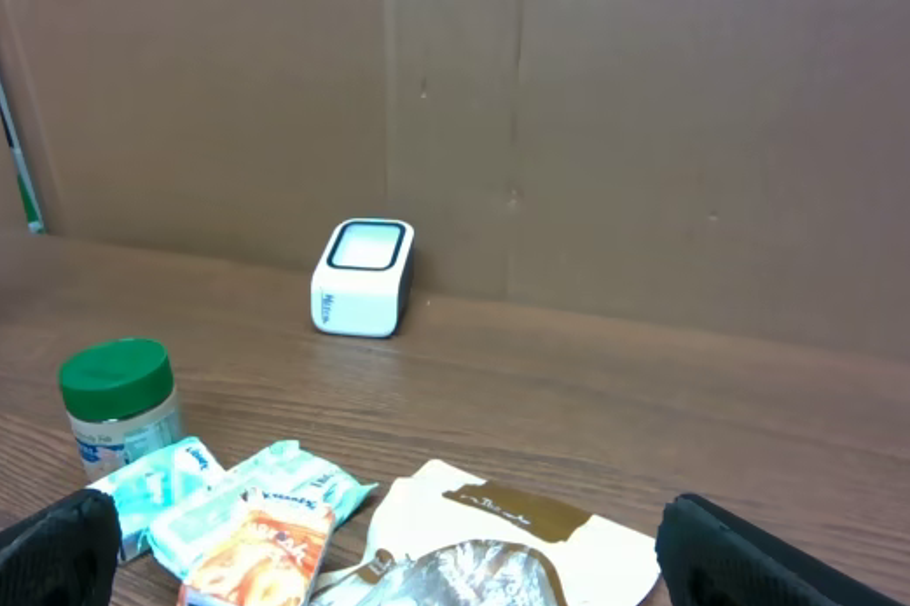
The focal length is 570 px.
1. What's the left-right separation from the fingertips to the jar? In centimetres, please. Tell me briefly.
Looks like 17.3 cm to the left.
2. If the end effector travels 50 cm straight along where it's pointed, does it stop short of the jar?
no
